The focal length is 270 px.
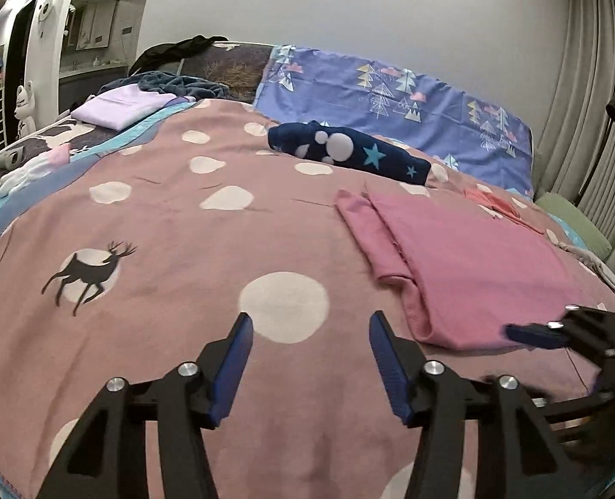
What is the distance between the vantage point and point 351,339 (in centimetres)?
18.5

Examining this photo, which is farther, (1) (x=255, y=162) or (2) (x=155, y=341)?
(1) (x=255, y=162)

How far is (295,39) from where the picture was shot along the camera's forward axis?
1.045 m

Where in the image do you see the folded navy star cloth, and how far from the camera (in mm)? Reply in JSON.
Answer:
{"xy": [351, 152], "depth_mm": 554}

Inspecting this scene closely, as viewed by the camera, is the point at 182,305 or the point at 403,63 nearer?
the point at 182,305

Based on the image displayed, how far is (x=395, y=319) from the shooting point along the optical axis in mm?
208

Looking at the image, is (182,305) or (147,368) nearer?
(147,368)

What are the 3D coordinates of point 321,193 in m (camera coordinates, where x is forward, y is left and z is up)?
(0.372, -0.019, 0.081)

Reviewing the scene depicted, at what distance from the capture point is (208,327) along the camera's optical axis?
0.175m

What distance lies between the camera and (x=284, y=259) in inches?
9.68

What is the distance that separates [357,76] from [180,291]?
1209mm

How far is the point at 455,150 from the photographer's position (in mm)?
1049

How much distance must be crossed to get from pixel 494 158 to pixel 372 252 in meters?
1.240

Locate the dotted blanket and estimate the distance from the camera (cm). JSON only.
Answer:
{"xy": [153, 238], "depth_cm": 24.7}

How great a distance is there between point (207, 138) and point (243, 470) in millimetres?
645

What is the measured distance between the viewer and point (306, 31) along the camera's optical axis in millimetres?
1023

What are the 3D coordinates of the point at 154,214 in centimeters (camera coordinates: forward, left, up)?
(28.3, 18.8, 4.3)

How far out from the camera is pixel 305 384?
0.152 metres

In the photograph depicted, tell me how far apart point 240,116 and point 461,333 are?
77.0 centimetres
